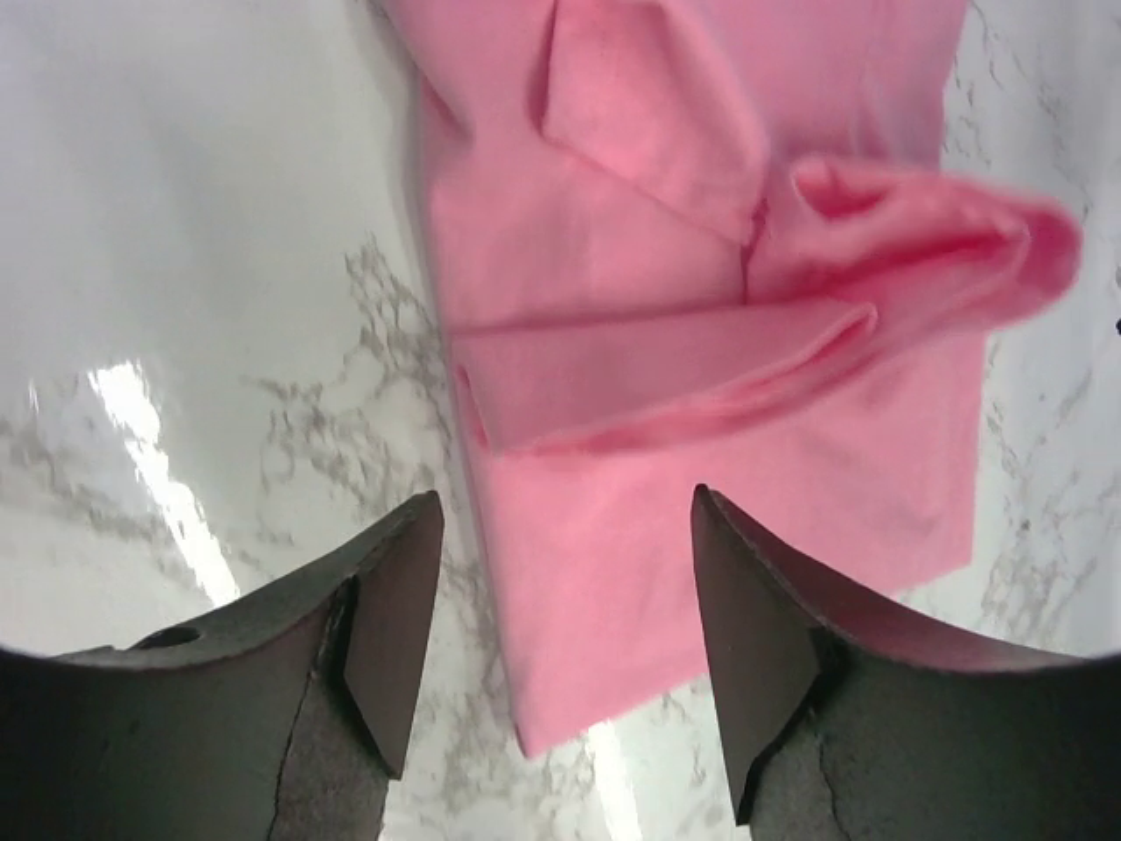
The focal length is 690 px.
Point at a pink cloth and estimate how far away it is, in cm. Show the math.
Pixel: (713, 272)
Edges: (458, 377), (1075, 264)
Span in pixels = sqrt((1075 - 458)**2 + (377 - 264)**2) = 627 px
Actual span ~ 20.7 cm
Distance from the camera = focal length * actual span / span in pixels = 690 * 20.7 / 627 = 22.8 cm
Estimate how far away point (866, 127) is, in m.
0.256
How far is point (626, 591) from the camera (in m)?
0.269
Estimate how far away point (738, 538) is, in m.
0.113
